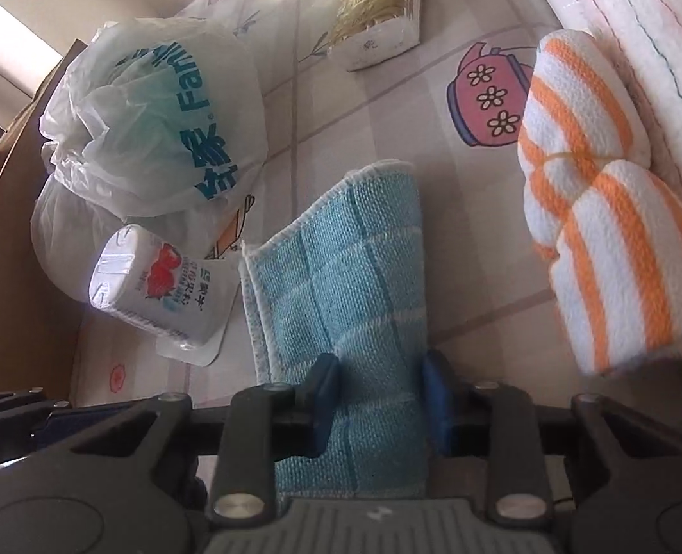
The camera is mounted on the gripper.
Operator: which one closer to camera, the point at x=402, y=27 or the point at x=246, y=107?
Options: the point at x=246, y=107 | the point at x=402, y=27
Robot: the point at x=402, y=27
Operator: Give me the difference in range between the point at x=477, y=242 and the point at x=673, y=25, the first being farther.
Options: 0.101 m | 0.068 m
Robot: 0.068 m
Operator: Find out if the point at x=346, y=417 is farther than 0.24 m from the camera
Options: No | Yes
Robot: No
